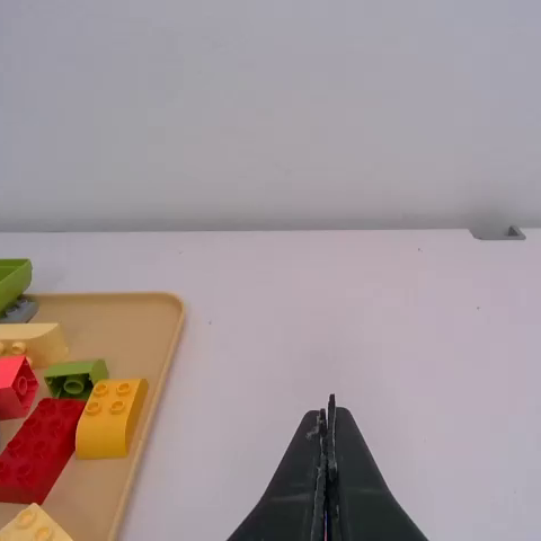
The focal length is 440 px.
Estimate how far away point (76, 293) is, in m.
0.421
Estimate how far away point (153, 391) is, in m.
0.333
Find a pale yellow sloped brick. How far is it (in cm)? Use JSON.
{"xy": [32, 339], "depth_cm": 34.3}
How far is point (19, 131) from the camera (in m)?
0.509
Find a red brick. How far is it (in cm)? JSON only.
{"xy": [36, 450], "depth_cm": 27.1}
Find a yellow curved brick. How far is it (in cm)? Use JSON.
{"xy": [111, 419], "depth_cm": 28.8}
